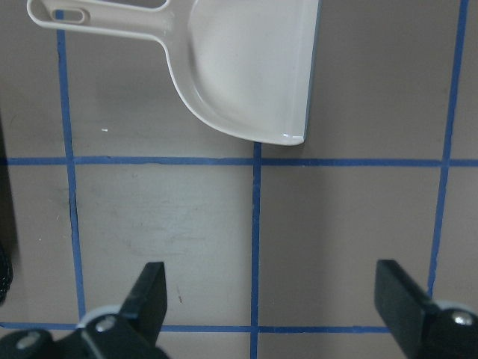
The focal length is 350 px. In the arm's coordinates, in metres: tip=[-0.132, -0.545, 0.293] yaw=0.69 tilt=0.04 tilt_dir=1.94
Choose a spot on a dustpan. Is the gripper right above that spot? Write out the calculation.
Dustpan: at (240, 55)
Where the gripper would land: (256, 170)
Offset right in the picture ≈ -0.018 m
Offset up in the picture ≈ 0.140 m
Picture right, in the arm's axes = (cos(yaw), sin(yaw)) = (cos(0.69), sin(0.69)) = (0.771, 0.637)
Picture up, in the arm's axes = (-sin(yaw), cos(yaw)) = (-0.637, 0.771)
Move = offset right × picture right + offset up × picture up = -0.018 × (0.771, 0.637) + 0.140 × (-0.637, 0.771) = (-0.103, 0.096) m
Target = tip + move = (-0.132, -0.545) + (-0.103, 0.096) = (-0.235, -0.449) m
Length of the move = √((-0.103)² + 0.096²) = 0.141 m
Lined up (within 0.02 m)? 0.141 ≥ 0.02, so no
